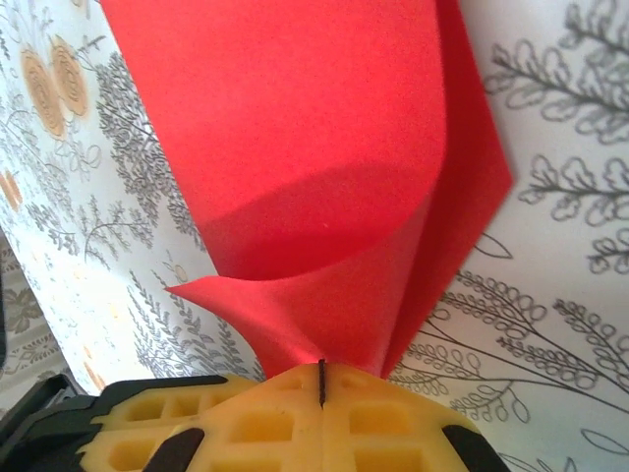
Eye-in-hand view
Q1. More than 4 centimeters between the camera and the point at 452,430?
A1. Yes

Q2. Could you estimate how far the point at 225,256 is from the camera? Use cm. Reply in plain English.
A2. 12.1 centimeters, roughly.

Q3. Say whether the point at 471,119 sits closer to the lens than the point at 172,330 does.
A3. Yes

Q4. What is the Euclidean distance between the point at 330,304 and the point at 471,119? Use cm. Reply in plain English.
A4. Just about 4.9 centimeters.

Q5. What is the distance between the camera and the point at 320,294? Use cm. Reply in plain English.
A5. 8.8 centimeters from the camera.

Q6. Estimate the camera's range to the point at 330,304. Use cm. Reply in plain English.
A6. About 8.7 centimeters from the camera.

